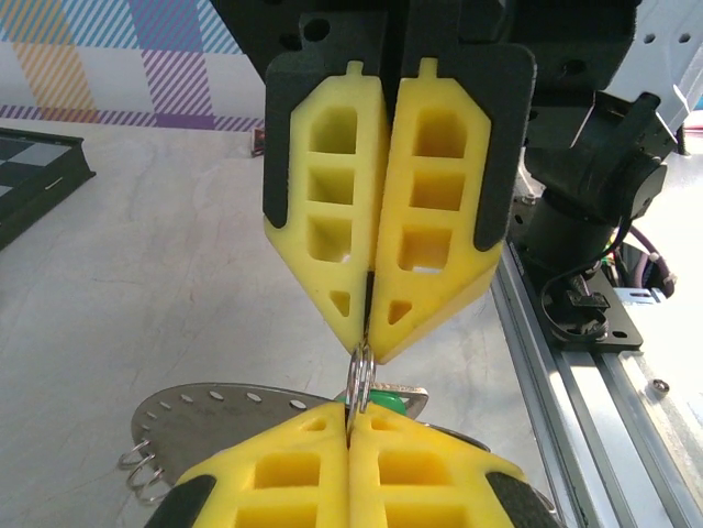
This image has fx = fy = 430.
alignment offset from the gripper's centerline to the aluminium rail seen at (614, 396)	right 18.3 cm / down 13.6 cm
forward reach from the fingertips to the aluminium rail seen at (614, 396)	15.4 cm
